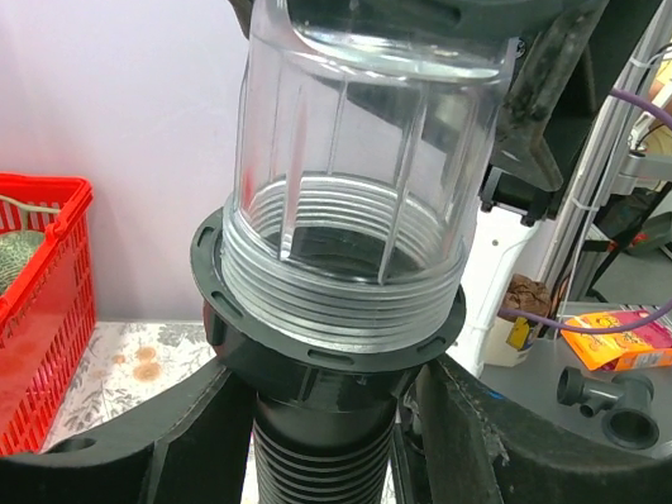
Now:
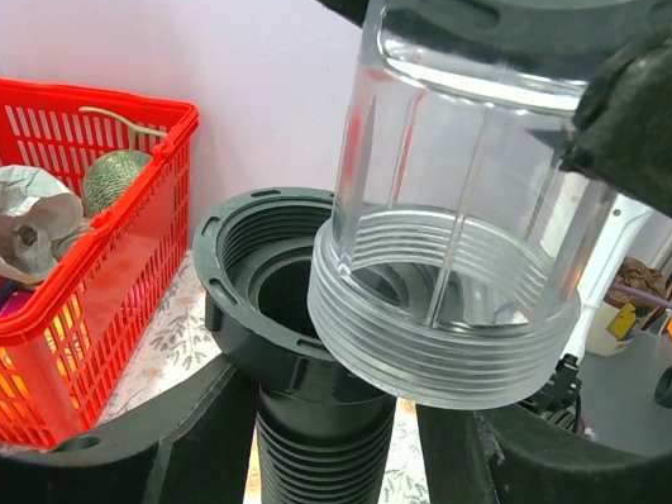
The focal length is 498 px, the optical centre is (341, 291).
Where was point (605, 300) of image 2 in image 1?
[499, 316]
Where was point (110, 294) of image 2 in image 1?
[14, 380]
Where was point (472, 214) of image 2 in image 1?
moved
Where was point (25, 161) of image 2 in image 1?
out of view
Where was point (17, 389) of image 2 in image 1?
out of view
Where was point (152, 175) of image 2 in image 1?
[47, 254]
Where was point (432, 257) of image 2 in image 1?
moved
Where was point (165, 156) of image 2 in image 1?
[58, 234]
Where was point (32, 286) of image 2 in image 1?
out of view
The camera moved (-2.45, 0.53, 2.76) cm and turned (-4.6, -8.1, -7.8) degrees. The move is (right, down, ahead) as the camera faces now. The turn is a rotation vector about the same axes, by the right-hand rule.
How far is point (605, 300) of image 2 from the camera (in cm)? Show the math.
Same point in image 1: (499, 316)
Lens distortion: small
Without the rotation = (499, 316) rotated by (4.6, 8.1, 7.8) degrees = (577, 304)
Shift in x = 577 − 605 = -28 px
Pixels from centre = 577 − 341 = 236 px
Depth = (focal length × move right − pixels from centre × move ahead) ÷ shift = (498 × (-2.45) − 236 × 2.76) ÷ (-28) = (-1220.1 − 651.36) ÷ (-28) = -1871.46 ÷ (-28) = 66.8 cm
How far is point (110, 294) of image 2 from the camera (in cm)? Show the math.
Same point in image 1: (14, 380)
Lens distortion: small
Without the rotation = (14, 380) rotated by (4.6, 8.1, 7.8) degrees = (103, 297)
Shift in x = 103 − 110 = -7 px, too small to triangulate
Depth ≈ 53.7 cm
